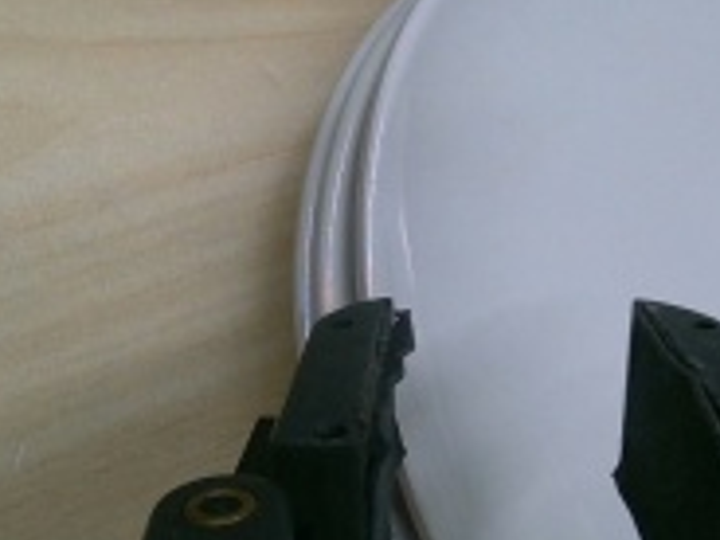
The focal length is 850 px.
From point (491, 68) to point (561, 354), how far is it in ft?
0.187

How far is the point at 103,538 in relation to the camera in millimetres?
123

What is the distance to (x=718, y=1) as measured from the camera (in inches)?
7.85

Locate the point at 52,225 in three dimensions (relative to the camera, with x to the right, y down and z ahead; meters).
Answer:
(-0.047, -0.007, 0.139)

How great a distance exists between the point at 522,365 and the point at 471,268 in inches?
0.80

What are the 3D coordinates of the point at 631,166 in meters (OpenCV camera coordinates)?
(0.060, -0.023, 0.184)

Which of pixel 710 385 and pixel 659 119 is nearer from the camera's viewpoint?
pixel 710 385

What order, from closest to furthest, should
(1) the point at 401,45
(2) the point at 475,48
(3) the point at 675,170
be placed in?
(1) the point at 401,45 → (2) the point at 475,48 → (3) the point at 675,170

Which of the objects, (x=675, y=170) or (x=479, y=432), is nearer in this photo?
(x=479, y=432)

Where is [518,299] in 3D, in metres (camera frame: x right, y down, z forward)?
(0.030, 0.006, 0.160)

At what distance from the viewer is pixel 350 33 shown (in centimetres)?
17.7

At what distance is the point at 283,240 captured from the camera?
0.502ft

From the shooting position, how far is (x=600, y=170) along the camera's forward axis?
0.179m

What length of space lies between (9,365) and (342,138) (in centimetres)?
5.8

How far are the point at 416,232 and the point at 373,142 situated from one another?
24mm

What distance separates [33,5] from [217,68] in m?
0.031

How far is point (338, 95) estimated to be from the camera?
0.454 ft

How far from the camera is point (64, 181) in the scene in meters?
0.142

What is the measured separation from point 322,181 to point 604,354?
0.074 meters

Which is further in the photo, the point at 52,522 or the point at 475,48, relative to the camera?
the point at 475,48

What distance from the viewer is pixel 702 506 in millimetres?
75

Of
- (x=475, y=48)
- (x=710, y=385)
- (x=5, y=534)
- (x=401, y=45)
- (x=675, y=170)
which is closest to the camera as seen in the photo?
(x=710, y=385)

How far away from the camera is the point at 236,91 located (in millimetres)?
161
